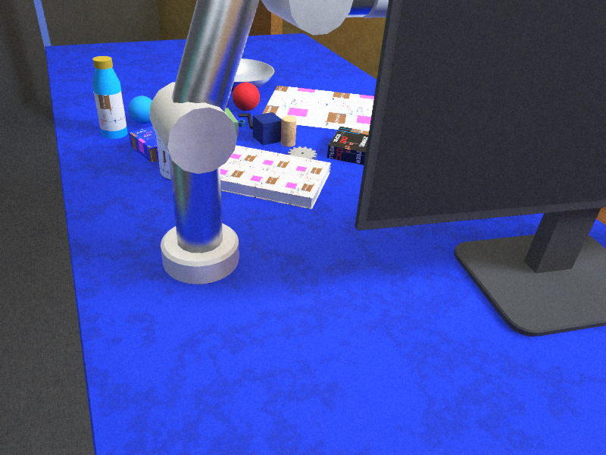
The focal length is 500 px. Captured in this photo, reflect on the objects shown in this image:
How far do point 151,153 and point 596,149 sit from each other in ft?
2.082

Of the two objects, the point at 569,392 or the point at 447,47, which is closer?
the point at 447,47

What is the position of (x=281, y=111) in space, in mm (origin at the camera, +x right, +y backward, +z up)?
(-45, -1049, 245)

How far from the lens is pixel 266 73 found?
3.841ft

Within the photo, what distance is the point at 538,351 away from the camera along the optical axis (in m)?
0.544

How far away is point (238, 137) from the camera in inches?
36.69

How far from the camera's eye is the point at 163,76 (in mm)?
1173

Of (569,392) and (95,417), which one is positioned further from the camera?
(569,392)

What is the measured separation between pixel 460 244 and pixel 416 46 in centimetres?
34.1

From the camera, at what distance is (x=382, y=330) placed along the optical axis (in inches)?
21.85

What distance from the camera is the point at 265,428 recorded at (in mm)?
448

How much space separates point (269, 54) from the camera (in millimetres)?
1367

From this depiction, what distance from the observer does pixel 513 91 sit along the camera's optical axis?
46.1 cm

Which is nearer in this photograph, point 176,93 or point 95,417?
point 95,417

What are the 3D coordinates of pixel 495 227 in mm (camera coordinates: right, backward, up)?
(286, -740, 1)

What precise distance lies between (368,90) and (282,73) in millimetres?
224

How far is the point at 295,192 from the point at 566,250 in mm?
372

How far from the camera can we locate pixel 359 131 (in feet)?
3.037

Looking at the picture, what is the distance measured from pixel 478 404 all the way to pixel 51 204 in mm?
2357

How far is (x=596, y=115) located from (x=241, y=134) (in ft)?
1.994

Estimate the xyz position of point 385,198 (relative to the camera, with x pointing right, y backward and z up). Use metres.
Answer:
(0.082, -0.497, 0.029)
